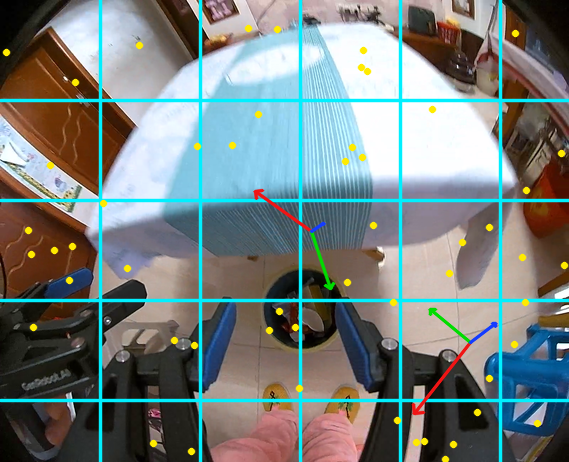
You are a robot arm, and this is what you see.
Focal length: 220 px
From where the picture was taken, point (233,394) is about 0.712 m away.
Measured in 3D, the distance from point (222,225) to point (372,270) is 0.644 m.
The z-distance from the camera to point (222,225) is 0.230 m.
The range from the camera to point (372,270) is 0.736 m.
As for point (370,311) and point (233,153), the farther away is point (370,311).
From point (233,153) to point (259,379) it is 0.793 m.
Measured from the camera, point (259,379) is 0.716 m away.
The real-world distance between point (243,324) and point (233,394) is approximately 0.309 m.
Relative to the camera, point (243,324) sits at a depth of 0.811 m.
